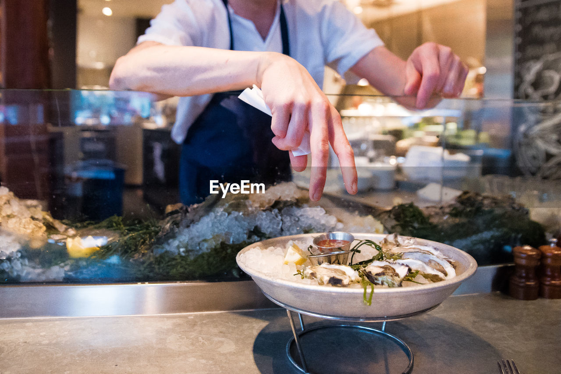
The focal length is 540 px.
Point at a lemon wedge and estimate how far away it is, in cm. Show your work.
Position in the image: (81, 247)
Edge pixels: (66, 247), (98, 246)
Size in the image = √((98 - 66)² + (247 - 246)²) = 32 px
Physical size ≈ 5.3 cm
Depth = focal length · physical size / size in the image = 540 · 5.3 / 32 = 89.4 cm
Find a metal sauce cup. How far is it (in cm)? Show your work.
Position in the image: (332, 251)
Edge pixels: (310, 260), (354, 238)
Size in the image = √((354 - 310)² + (260 - 238)²) = 49 px
Physical size ≈ 7.1 cm
Depth = focal length · physical size / size in the image = 540 · 7.1 / 49 = 78.2 cm
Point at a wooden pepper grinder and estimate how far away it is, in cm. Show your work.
Position in the image: (525, 273)
Edge pixels: (523, 299), (527, 245)
Size in the image = √((527 - 523)² + (299 - 245)²) = 54 px
Physical size ≈ 10.2 cm
Depth = focal length · physical size / size in the image = 540 · 10.2 / 54 = 102.0 cm
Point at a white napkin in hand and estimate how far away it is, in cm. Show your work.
Position in the image: (263, 107)
Edge pixels: (245, 89), (310, 152)
Size in the image = √((310 - 245)² + (152 - 89)²) = 91 px
Physical size ≈ 13.4 cm
Depth = focal length · physical size / size in the image = 540 · 13.4 / 91 = 79.5 cm
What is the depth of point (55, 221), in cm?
90.6
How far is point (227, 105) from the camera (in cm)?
96.7
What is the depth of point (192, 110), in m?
0.990
